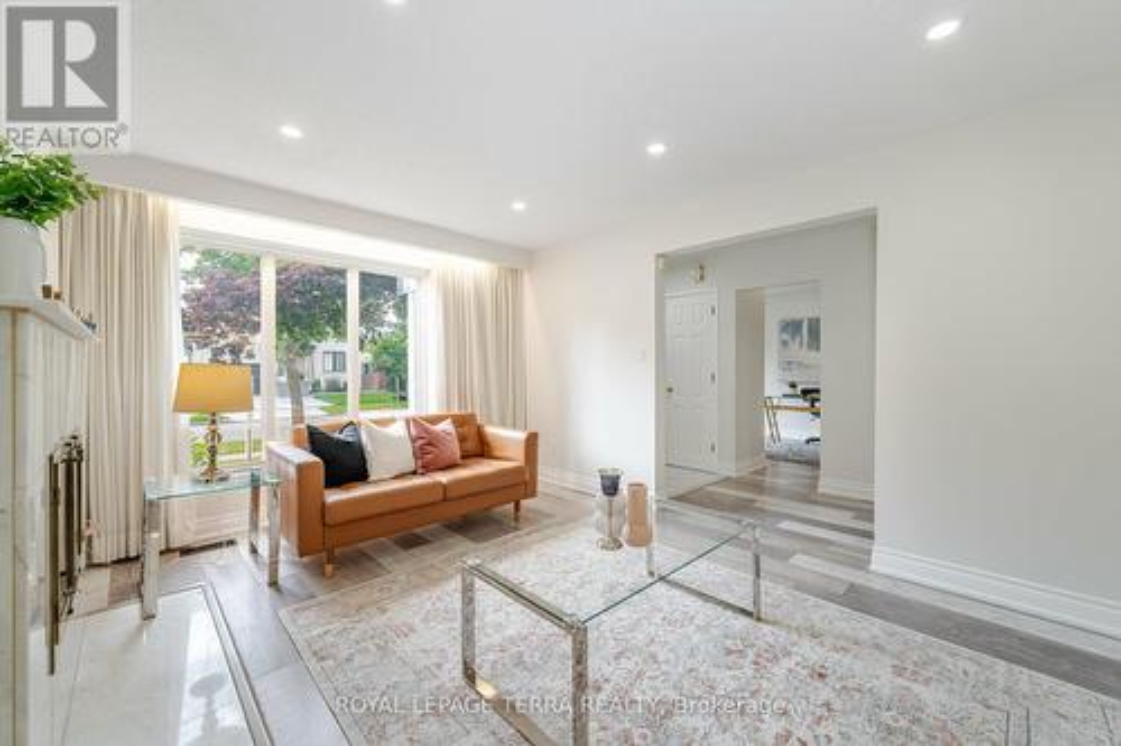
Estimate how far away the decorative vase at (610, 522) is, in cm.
220.0
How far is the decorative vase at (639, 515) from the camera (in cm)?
218.2
